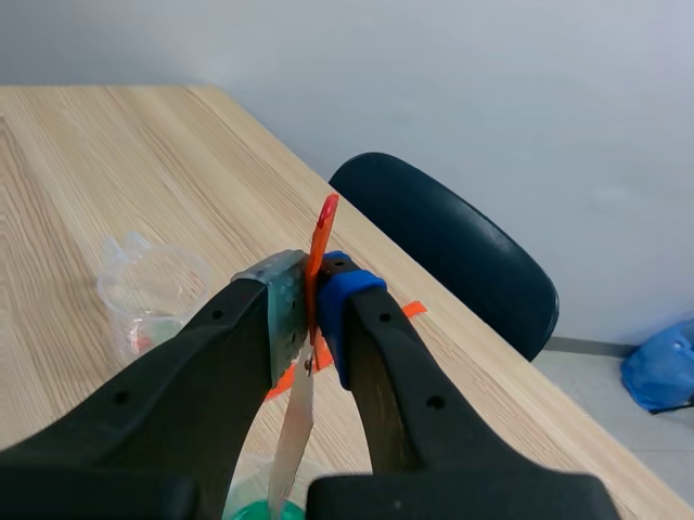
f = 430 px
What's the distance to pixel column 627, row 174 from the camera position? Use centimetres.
116.5 centimetres
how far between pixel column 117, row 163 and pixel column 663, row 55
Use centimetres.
113.4 centimetres
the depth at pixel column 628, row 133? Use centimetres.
107.3 centimetres
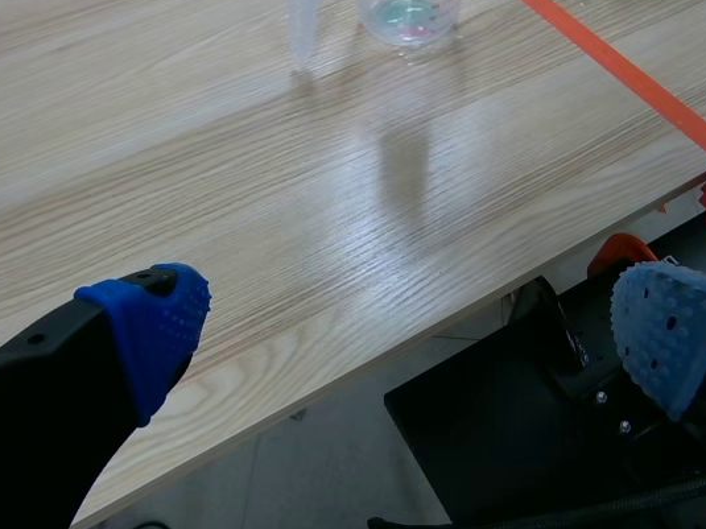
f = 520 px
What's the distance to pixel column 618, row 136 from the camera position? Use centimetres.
32.7 centimetres
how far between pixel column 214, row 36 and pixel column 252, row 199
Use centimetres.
16.5 centimetres
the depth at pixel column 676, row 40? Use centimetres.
36.8 centimetres
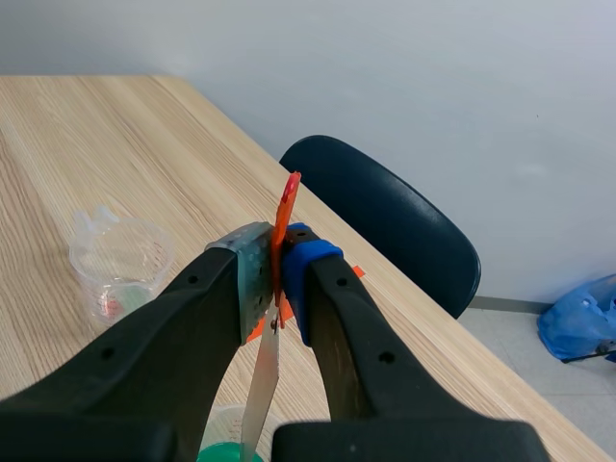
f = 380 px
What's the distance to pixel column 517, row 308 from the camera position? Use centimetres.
181.9 centimetres
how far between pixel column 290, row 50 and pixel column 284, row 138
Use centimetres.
23.0 centimetres
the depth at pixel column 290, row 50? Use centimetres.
87.8 centimetres
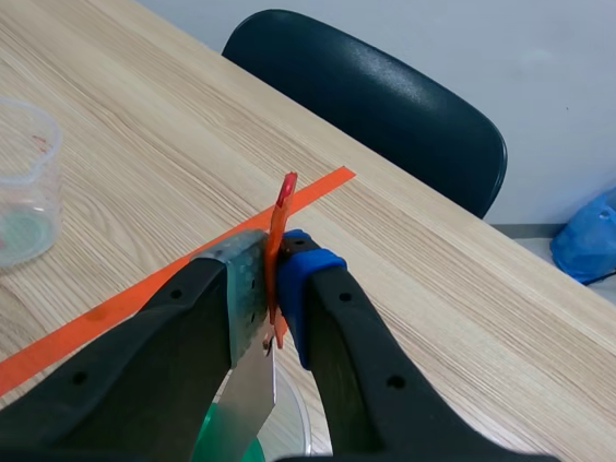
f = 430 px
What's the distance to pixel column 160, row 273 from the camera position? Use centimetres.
32.6 centimetres
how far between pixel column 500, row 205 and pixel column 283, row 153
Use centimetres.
133.6 centimetres
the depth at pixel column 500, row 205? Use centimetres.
158.7 centimetres
